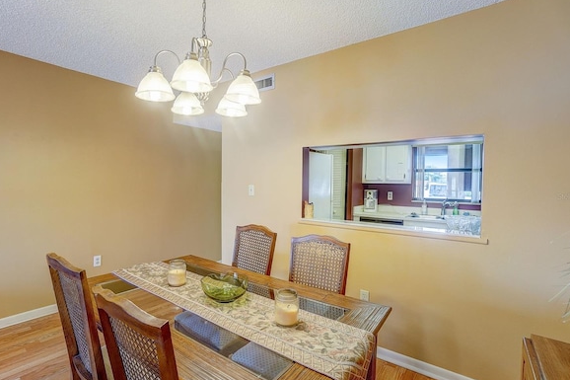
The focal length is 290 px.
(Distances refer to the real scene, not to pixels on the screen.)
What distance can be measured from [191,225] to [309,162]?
2194 mm

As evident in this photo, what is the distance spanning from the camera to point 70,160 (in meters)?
2.86

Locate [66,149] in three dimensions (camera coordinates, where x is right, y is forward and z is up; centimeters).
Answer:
(-221, 283, 41)

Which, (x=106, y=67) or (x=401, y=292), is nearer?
(x=401, y=292)

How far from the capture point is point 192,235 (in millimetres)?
4032

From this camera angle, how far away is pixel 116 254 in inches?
127

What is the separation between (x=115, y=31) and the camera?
2155mm

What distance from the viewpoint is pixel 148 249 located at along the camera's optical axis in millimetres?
3520

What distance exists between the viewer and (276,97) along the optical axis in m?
2.79

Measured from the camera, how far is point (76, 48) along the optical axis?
2.42 meters

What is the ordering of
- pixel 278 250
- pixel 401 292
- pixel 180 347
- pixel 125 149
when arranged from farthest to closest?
pixel 125 149
pixel 278 250
pixel 401 292
pixel 180 347

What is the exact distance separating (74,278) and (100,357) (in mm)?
321

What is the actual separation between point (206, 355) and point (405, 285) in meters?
1.60

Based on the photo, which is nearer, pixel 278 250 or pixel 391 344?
pixel 391 344

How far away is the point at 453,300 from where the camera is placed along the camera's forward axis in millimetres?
1933

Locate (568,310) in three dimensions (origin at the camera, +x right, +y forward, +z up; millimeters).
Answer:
(1581, 1626, -674)

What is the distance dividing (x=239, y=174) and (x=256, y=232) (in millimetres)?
1090

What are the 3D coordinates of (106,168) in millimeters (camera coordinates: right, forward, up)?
(-1988, 3138, 239)

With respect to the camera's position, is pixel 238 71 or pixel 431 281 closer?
pixel 431 281

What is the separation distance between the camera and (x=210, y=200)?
14.0ft

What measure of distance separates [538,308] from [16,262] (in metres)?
4.04

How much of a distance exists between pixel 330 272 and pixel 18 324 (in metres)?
2.93

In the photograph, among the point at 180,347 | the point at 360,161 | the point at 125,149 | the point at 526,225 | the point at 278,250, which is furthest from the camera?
the point at 360,161
